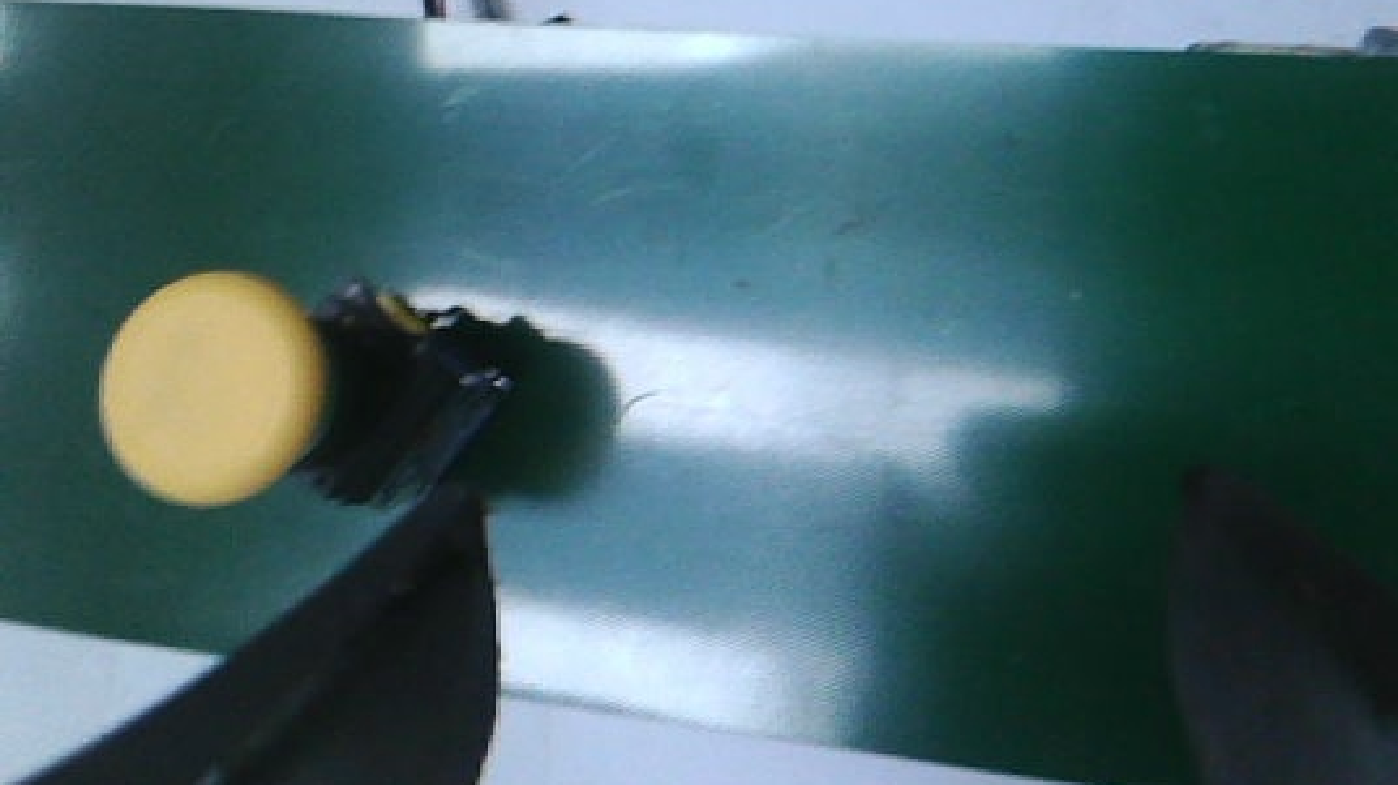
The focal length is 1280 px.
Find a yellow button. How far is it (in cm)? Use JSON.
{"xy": [217, 371], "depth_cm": 17.9}
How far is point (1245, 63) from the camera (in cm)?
25.9
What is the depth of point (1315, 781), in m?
0.087
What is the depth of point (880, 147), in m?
0.269
